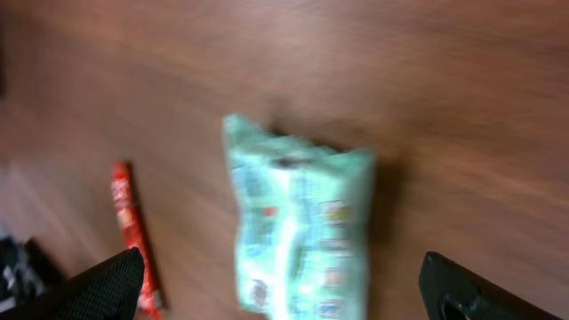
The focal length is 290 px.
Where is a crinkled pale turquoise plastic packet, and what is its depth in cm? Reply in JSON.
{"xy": [303, 183], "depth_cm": 12.6}
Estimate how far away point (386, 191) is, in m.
0.137
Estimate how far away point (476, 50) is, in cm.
10.7
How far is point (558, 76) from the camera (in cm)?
9.7
